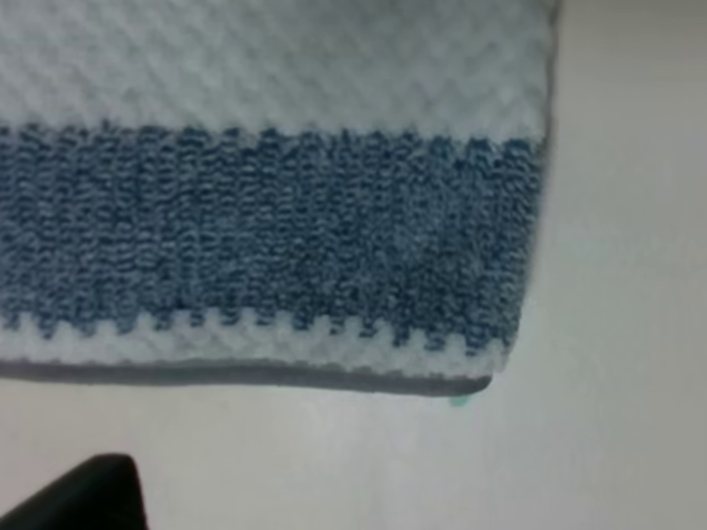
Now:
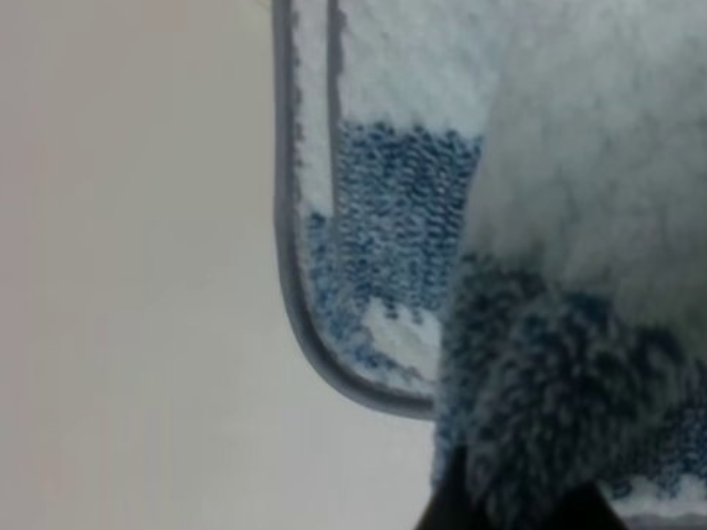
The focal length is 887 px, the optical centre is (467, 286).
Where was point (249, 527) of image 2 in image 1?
out of view
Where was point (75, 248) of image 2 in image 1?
out of view
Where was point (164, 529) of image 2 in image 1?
out of view
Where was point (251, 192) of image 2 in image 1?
out of view
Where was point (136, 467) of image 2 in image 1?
out of view
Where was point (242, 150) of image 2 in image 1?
out of view
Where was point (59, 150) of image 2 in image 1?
out of view
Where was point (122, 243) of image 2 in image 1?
out of view
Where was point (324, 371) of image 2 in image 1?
out of view
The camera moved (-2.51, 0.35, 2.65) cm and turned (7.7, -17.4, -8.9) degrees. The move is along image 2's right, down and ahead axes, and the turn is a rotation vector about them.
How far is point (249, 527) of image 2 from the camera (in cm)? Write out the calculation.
Same point in image 1: out of view, so can't triangulate
Depth ≈ 26.5 cm
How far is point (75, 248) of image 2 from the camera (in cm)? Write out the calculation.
Same point in image 1: out of view, so can't triangulate
Depth ≈ 26.6 cm
